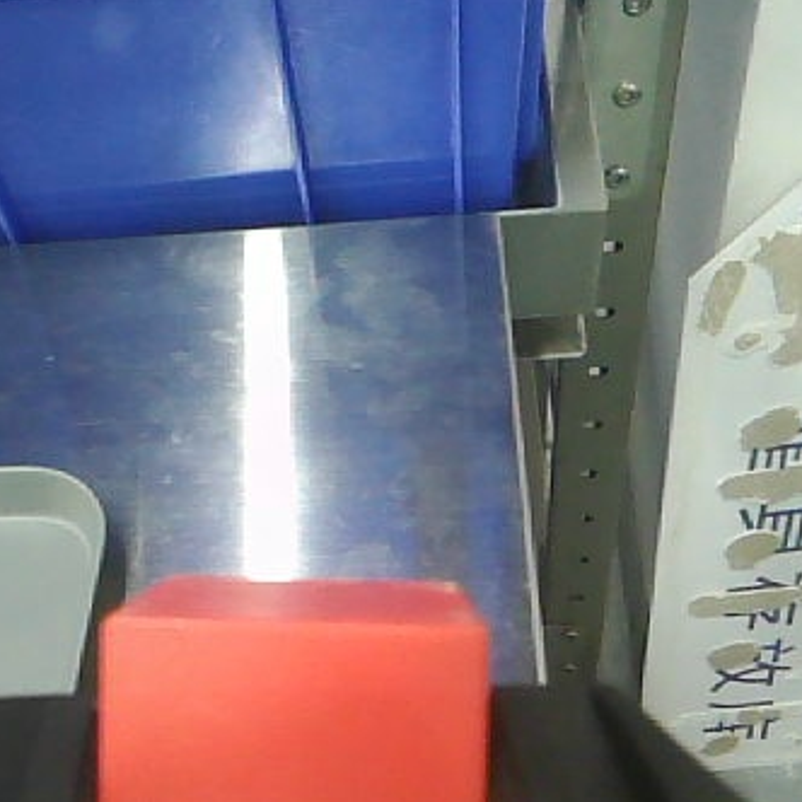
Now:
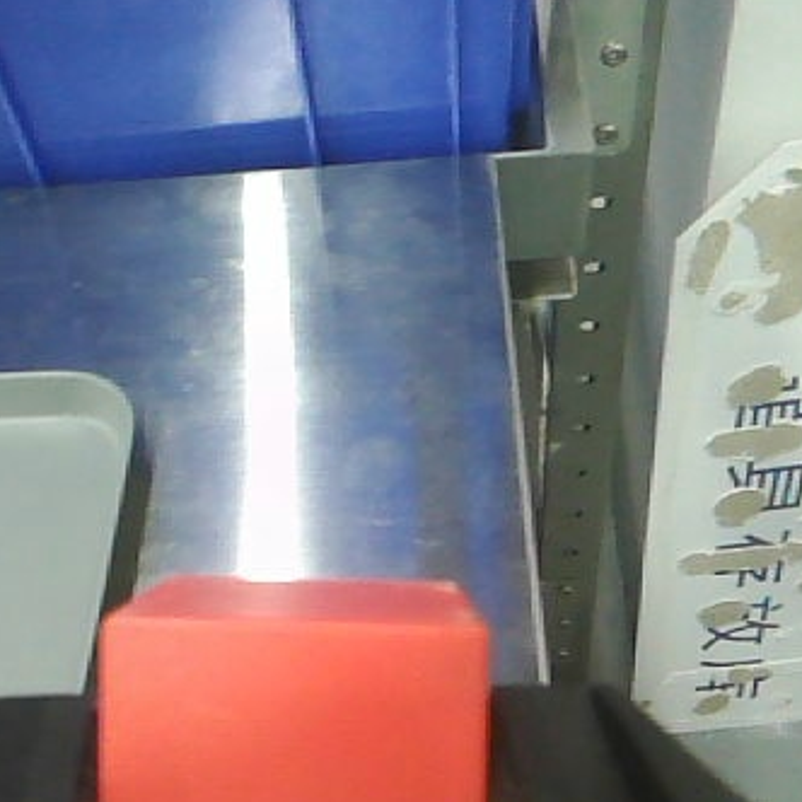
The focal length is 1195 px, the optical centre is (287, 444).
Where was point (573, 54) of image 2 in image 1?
[584, 95]
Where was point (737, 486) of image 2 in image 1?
[750, 529]
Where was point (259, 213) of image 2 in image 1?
[250, 276]
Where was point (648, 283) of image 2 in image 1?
[658, 322]
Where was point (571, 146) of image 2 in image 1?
[581, 201]
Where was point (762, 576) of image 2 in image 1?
[774, 618]
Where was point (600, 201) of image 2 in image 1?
[610, 245]
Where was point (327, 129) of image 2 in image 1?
[321, 183]
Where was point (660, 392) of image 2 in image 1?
[671, 434]
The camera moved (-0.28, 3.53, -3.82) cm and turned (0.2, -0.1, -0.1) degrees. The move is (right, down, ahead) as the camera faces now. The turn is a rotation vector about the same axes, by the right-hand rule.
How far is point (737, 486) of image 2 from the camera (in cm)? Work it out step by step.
In image 1: (750, 529)
Lens distortion: small
Without the rotation = (750, 529) rotated by (-0.2, 0.1, 0.1) degrees = (752, 534)
Shift in y = 534 - 486 = 48 px
Pixels from centre = 534 - 444 = 90 px
Depth = (focal length · move down - pixels from centre · move ahead) / shift = (1195 · 3.53 - 90 · (-3.82)) / 48 = (4218.35 - (-343.8)) / 48 = 4562.15 / 48 = 95.0 cm
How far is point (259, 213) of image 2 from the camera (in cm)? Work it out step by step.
In image 1: (250, 276)
Lens distortion: small
Without the rotation = (250, 276) rotated by (-0.2, 0.1, 0.1) degrees = (252, 280)
Shift in y = 280 - 213 = 67 px
Pixels from centre = 280 - 444 = -164 px
Depth = (focal length · move down - pixels from centre · move ahead) / shift = (1195 · 3.53 - (-164) · (-3.82)) / 67 = (4218.35 - 626.48) / 67 = 3591.87 / 67 = 53.6 cm
